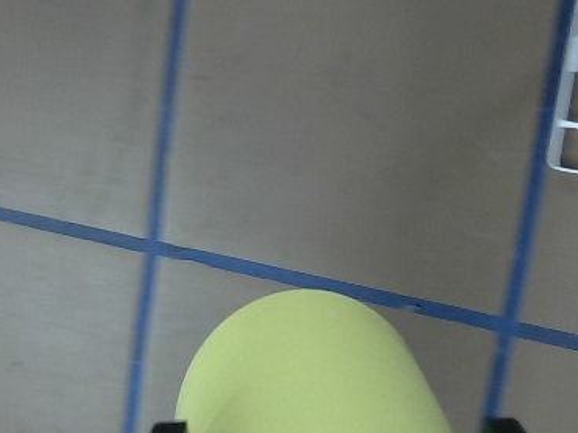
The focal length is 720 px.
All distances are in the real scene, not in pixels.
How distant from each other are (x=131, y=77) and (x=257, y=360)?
14.10 inches

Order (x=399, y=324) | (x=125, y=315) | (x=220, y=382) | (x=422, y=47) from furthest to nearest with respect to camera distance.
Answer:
(x=125, y=315)
(x=399, y=324)
(x=422, y=47)
(x=220, y=382)

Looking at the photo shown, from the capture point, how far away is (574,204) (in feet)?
1.43

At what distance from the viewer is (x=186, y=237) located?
1.620 feet

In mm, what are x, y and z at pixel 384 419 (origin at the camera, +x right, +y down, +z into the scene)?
(17, 37, 134)

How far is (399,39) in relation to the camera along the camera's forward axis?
444 millimetres

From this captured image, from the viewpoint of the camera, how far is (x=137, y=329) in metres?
0.51

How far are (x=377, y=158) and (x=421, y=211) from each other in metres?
0.04

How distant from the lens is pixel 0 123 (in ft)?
1.68

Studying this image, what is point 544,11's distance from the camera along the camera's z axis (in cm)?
42.3

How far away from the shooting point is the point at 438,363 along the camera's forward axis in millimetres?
468

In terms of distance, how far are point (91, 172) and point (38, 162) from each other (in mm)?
41

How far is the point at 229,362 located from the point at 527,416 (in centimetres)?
34.2

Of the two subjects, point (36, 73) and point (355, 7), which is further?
point (36, 73)

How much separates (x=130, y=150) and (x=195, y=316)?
12.3 cm

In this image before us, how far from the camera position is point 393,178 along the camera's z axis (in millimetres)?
457

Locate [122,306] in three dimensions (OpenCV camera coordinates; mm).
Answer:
(-117, 63, 511)

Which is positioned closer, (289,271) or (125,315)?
(289,271)

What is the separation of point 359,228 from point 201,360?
0.28m

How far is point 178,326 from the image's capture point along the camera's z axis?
1.655 feet

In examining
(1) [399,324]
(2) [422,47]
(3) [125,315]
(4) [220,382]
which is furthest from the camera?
(3) [125,315]

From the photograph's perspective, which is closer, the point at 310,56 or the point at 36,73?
the point at 310,56

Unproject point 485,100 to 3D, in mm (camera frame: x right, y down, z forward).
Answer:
(119, -70, 438)
